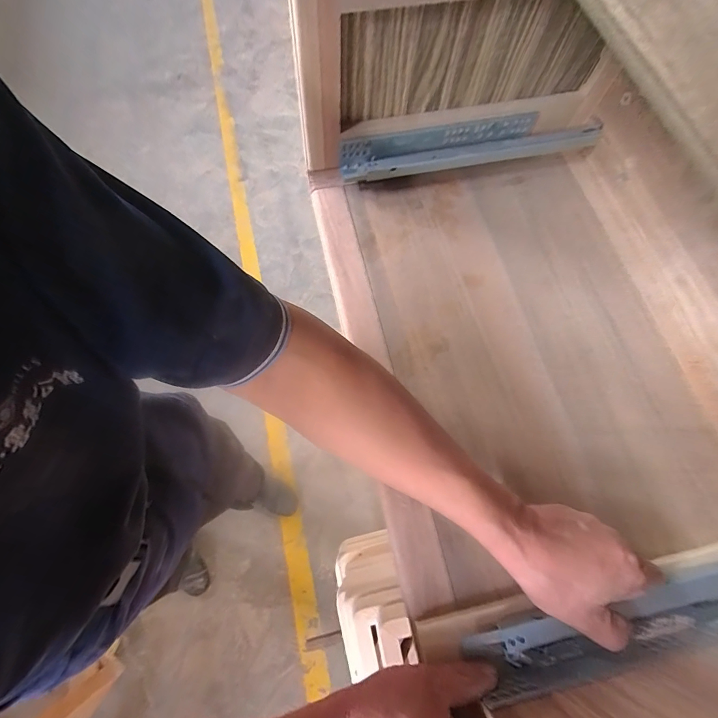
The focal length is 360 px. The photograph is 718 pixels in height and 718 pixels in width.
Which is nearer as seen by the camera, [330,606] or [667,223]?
[667,223]

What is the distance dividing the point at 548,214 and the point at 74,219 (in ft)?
1.744

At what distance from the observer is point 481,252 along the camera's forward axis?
1.561 ft

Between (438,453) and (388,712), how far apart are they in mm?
186

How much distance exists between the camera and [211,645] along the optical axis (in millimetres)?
1146

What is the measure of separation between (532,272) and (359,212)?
23.7cm

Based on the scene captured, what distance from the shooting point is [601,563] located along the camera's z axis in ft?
0.918

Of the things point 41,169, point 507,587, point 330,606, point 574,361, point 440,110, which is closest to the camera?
point 41,169

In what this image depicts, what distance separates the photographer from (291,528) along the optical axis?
49.33 inches

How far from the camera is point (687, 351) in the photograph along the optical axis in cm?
45.0

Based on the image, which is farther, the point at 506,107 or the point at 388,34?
the point at 506,107

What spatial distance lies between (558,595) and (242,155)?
6.711 feet

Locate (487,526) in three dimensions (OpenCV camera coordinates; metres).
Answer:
(0.099, 0.130, 0.284)

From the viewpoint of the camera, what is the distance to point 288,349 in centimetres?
26.5

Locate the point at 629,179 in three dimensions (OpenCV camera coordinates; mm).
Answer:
(356, -236, 495)

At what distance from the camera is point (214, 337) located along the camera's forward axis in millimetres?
220

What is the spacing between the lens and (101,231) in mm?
182

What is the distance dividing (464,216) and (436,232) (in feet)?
0.152

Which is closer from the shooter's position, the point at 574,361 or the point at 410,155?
the point at 574,361

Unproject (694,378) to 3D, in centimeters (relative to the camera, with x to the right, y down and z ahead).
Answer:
(39.8, 2.3, 44.6)

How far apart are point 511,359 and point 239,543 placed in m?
1.202

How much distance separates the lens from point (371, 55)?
15.35 inches

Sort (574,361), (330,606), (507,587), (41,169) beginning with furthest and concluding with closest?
(330,606) > (574,361) > (507,587) > (41,169)
